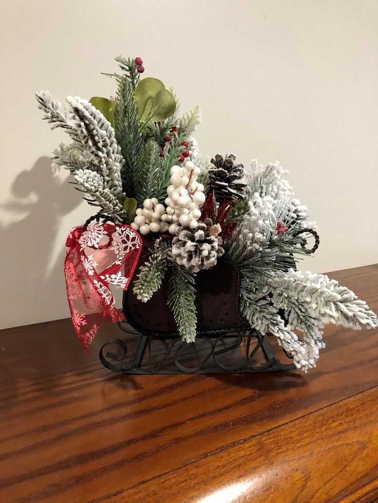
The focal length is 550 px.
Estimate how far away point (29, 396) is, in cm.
66.1
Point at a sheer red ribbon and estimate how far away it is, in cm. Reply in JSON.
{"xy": [97, 274], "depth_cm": 64.6}
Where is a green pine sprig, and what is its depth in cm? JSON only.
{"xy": [128, 133], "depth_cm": 65.2}
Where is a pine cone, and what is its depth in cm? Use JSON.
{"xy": [197, 246], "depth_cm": 60.9}
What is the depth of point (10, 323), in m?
0.906
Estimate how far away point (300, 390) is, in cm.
64.3
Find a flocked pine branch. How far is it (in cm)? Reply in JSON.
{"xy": [89, 153], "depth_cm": 61.3}
